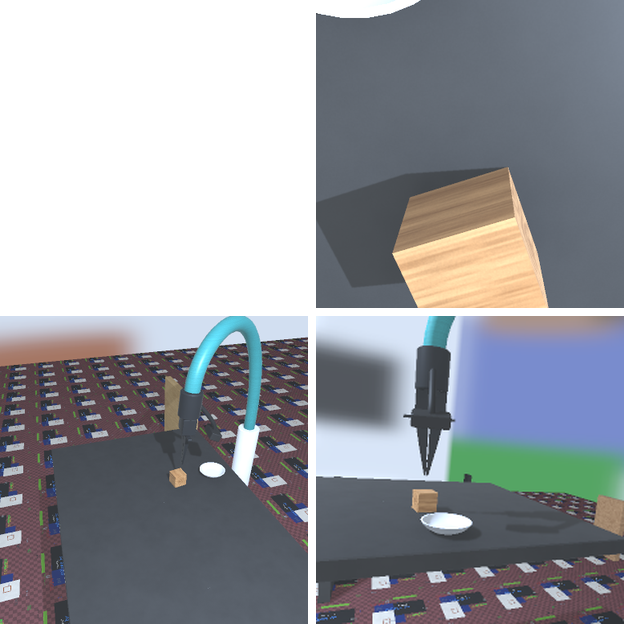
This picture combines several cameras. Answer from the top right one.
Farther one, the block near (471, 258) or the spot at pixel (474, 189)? The spot at pixel (474, 189)
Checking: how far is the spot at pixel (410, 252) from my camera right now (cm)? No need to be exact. ~16 cm
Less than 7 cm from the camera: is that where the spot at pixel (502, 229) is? Nope
